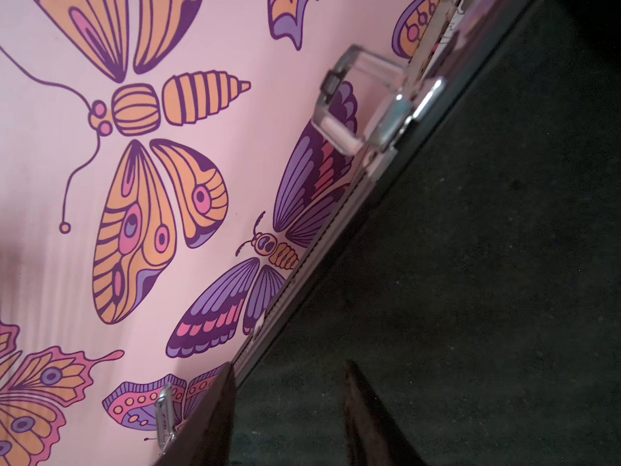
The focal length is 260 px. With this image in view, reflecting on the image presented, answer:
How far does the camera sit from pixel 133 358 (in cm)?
30.5

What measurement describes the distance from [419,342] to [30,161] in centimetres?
27.2

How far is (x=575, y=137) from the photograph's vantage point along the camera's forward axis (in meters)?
0.079

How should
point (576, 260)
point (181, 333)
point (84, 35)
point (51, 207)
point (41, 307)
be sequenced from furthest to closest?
point (181, 333) → point (41, 307) → point (51, 207) → point (84, 35) → point (576, 260)

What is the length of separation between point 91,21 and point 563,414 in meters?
0.328

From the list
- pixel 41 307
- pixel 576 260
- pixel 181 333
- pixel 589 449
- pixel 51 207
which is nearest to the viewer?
pixel 576 260

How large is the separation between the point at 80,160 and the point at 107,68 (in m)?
0.068

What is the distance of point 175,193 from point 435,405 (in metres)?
0.245

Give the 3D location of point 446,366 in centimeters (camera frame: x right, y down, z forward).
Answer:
(5.8, 5.4, 12.0)

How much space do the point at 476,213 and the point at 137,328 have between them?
0.341 m

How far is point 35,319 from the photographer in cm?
22.3

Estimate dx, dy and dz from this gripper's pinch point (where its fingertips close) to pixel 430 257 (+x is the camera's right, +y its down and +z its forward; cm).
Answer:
(5.1, -4.1, 0.2)

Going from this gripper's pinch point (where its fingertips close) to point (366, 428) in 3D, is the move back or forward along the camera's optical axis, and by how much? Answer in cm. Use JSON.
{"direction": "back", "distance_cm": 2.6}

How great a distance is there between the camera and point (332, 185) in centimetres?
34.3

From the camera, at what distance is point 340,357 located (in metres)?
0.122

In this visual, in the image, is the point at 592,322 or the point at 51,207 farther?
the point at 51,207

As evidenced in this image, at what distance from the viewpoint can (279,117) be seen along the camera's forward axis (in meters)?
0.261

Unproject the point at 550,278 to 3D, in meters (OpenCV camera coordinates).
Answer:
(0.082, 0.015, 0.098)

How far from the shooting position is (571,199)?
8.6 cm

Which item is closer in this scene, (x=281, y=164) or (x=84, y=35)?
(x=84, y=35)

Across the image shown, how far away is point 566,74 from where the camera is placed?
0.073 metres

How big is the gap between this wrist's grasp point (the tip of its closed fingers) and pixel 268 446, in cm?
9.5

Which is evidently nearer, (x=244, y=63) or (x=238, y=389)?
(x=238, y=389)

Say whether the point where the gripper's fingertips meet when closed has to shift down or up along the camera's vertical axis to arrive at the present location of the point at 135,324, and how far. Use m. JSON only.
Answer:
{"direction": "down", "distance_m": 0.048}

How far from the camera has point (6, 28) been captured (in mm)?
138

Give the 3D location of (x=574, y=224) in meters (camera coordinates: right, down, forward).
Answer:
(0.082, -0.002, 0.090)

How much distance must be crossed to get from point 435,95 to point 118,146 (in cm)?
22.9
